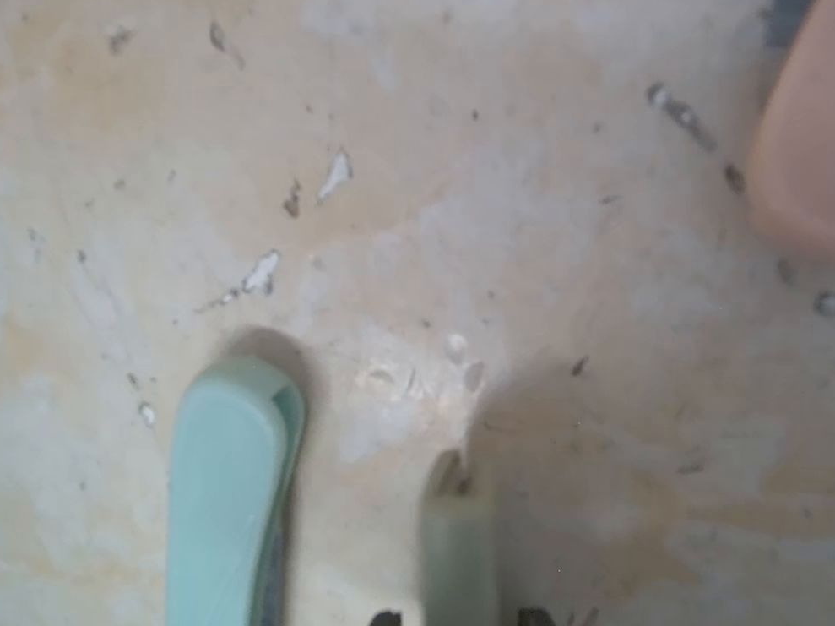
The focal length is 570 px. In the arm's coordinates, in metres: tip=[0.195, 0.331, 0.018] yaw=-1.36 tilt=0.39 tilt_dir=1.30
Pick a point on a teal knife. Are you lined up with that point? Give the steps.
Teal knife: at (227, 569)
Spot straight below the gripper: (468, 621)
Offset right in the image: about -0.044 m
Offset up in the image: about 0.002 m
Image right, in the arm's axes = (cos(yaw), sin(yaw)) = (cos(-1.36), sin(-1.36)) = (0.209, -0.978)
Image up, in the arm's axes = (-sin(yaw), cos(yaw)) = (0.978, 0.209)
Move = offset right * image right + offset up * image up = -0.044 * (0.209, -0.978) + 0.002 * (0.978, 0.209) = (-0.007, 0.043) m
New position = tip + move = (0.195, 0.331) + (-0.007, 0.043) = (0.188, 0.374) m
Distance to move = sqrt((-0.007)^2 + 0.043^2) = 0.044 m
Lined up (within 0.02 m)? 0.044 >= 0.02, so no
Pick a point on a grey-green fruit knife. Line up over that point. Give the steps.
Grey-green fruit knife: at (459, 552)
Spot straight below the gripper: (468, 621)
Offset right in the image: about 0.001 m
Offset up in the image: about 0.019 m
Image right, in the arm's axes = (cos(yaw), sin(yaw)) = (cos(-1.36), sin(-1.36)) = (0.209, -0.978)
Image up, in the arm's axes = (-sin(yaw), cos(yaw)) = (0.978, 0.209)
Move = offset right * image right + offset up * image up = 0.001 * (0.209, -0.978) + 0.019 * (0.978, 0.209) = (0.019, 0.003) m
New position = tip + move = (0.195, 0.331) + (0.019, 0.003) = (0.214, 0.334) m
Distance to move = sqrt(0.019^2 + 0.003^2) = 0.019 m
Lined up to begin with (within 0.02 m)? 0.019 < 0.02, so yes
